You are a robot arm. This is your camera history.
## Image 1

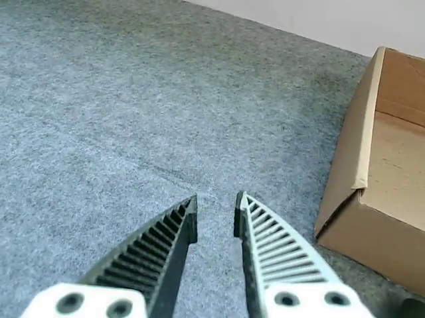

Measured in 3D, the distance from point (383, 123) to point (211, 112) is 0.160 m.
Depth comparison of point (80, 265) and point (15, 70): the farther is point (15, 70).
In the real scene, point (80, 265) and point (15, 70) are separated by 0.204 m, point to point.
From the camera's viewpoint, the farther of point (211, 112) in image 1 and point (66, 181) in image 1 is point (211, 112) in image 1.
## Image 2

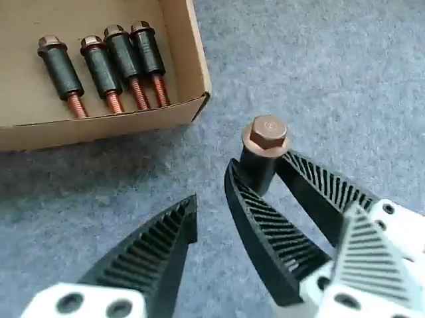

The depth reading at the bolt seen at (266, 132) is 0.119 m.
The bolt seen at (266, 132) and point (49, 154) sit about 0.161 m from each other.
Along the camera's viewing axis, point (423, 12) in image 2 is 0.339 m out.
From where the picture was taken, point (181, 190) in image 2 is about 0.236 m away.
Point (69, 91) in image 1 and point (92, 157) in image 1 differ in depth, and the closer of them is point (92, 157) in image 1.
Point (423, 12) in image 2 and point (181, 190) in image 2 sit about 0.343 m from each other.
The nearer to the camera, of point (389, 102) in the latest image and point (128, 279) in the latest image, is point (128, 279) in the latest image.
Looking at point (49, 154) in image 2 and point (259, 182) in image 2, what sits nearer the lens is point (259, 182) in image 2.
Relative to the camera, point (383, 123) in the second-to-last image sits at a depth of 0.280 m.
